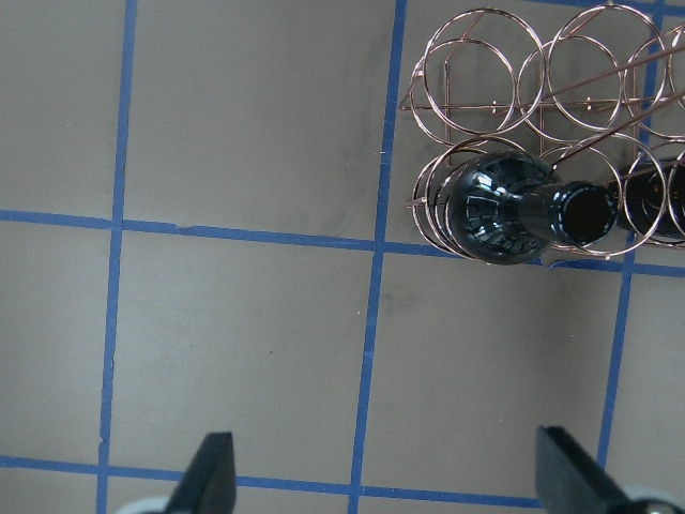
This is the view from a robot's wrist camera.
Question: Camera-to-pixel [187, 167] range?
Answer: It's roughly 46 cm from the lens.

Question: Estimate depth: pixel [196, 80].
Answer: About 45 cm.

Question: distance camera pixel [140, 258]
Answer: Roughly 46 cm from the viewpoint.

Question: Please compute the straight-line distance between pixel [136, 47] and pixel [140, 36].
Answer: Best guess: 1 cm.

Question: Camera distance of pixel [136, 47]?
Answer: Pixel [136, 47] sits about 45 cm away.

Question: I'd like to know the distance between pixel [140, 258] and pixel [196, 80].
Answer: approx 17 cm

